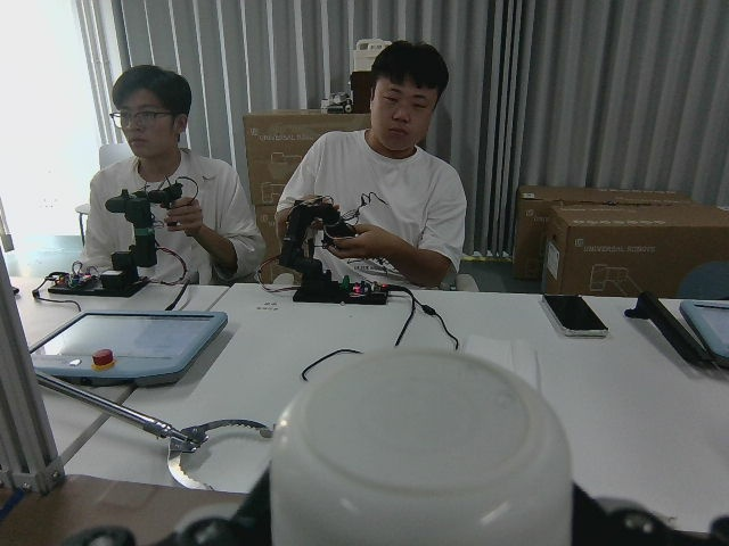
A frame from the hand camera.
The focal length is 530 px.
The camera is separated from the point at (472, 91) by 310 cm.
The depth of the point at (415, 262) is 141 cm.
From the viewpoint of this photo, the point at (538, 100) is 311 cm away.
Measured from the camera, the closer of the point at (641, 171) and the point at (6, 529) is the point at (6, 529).
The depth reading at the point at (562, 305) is 106 cm.
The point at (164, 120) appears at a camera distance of 145 cm.
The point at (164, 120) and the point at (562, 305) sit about 113 cm from each other.
